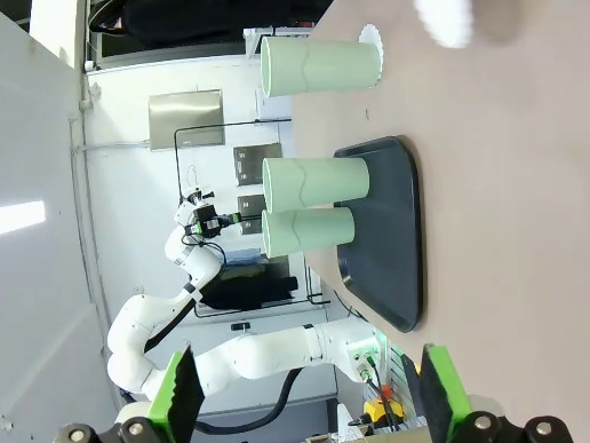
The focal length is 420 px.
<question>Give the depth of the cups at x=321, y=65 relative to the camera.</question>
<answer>52.9 centimetres</answer>
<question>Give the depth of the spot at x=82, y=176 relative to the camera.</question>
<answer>394.9 centimetres</answer>
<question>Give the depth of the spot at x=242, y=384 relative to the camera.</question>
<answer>430.4 centimetres</answer>
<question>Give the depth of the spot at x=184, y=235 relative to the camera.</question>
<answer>111.4 centimetres</answer>
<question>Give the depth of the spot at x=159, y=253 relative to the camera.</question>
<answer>429.8 centimetres</answer>
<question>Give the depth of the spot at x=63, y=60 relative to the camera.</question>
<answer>364.7 centimetres</answer>
